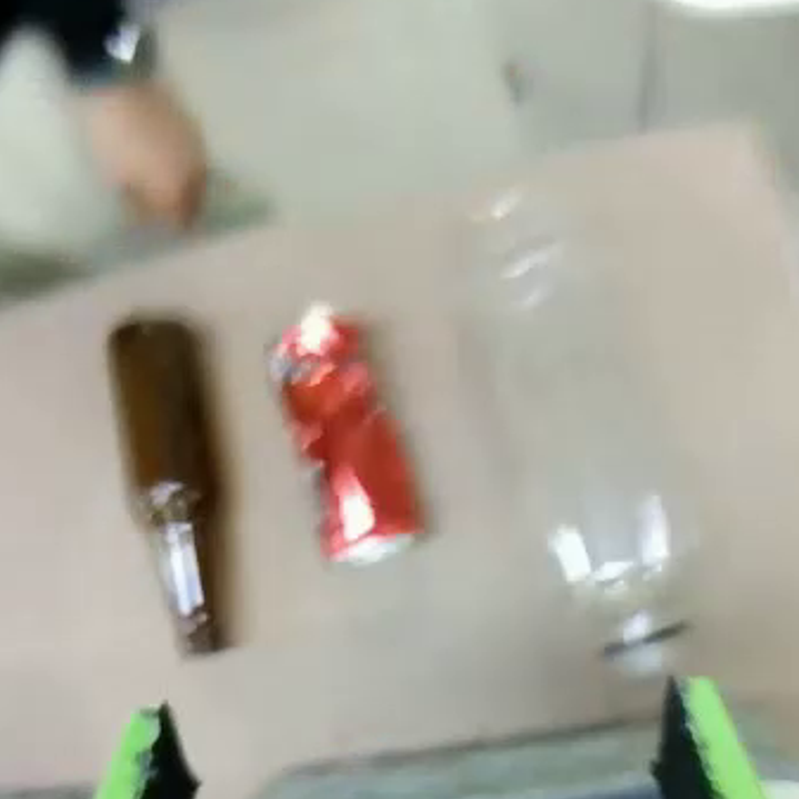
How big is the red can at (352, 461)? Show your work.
True size ≈ 13.2 cm
Edge pixels: (308, 312), (381, 557)
Apparent size = sqrt((381 - 308)^2 + (557 - 312)^2) = 256 px
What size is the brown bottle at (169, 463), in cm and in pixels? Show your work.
True size ≈ 18.5 cm
Edge pixels: (150, 319), (194, 653)
Apparent size = sqrt((194 - 150)^2 + (653 - 319)^2) = 337 px
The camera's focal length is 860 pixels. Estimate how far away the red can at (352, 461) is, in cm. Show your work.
Distance = focal length * true size / apparent size = 860 * 13.2 / 256 = 44.3 cm
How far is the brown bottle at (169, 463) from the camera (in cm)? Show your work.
Distance = focal length * true size / apparent size = 860 * 18.5 / 337 = 47.2 cm
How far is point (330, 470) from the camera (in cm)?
42.7
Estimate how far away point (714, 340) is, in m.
0.430
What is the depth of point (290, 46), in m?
1.364
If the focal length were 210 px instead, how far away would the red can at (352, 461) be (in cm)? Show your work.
Distance = focal length * true size / apparent size = 210 * 13.2 / 256 = 10.8 cm
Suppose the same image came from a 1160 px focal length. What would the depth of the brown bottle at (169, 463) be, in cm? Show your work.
Distance = focal length * true size / apparent size = 1160 * 18.5 / 337 = 63.7 cm
